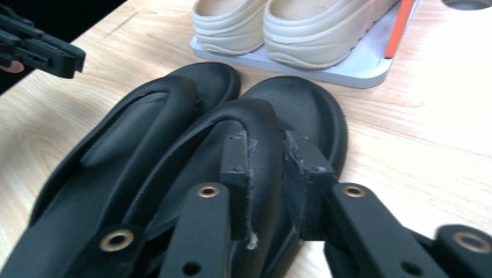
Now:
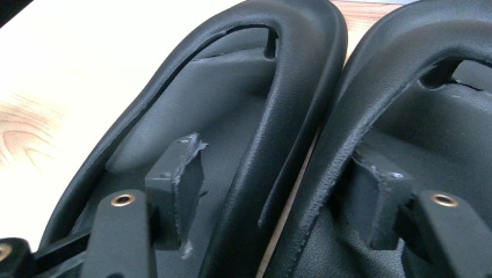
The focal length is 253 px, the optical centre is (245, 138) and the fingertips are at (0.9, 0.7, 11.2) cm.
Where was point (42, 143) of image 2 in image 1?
[52, 148]
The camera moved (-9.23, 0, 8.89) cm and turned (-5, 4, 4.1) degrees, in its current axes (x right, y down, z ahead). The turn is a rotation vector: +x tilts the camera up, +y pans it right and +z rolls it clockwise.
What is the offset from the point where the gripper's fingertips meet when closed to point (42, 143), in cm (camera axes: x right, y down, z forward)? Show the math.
In image 1: (52, 148)
Lens distortion: small
Corrected for the turn = (52, 148) rotated by (5, -4, -4.1) degrees = (23, 141)
Disparity in x = 23 − 42 = -19 px
Pixels from centre = 23 − 245 = -222 px
Depth = (focal length × move right − pixels from centre × move ahead) ÷ disparity = (253 × (-9.23) − (-222) × 8.89) ÷ (-19) = (-2335.19 − (-1973.58)) ÷ (-19) = -361.61 ÷ (-19) = 19.0 cm
Right of the camera ≈ -15.4 cm
Down from the camera ≈ 0.3 cm
From the fingertips = (right, down, depth) − fingertips = (-15.4, 0.3, 19.0) − (0.9, 0.7, 11.2) = (-16.3, -0.4, 7.8) cm
Is that point where the fingertips would close? no
